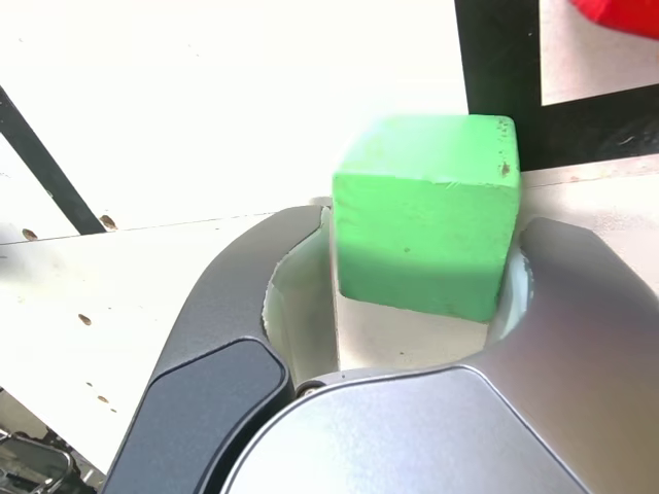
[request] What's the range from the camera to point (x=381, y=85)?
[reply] 4.5 inches
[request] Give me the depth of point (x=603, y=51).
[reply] 3.7 inches
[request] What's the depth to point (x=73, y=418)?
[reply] 15.6 inches
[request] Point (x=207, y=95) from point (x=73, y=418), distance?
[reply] 15.9 inches
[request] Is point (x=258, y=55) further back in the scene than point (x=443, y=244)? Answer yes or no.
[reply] yes
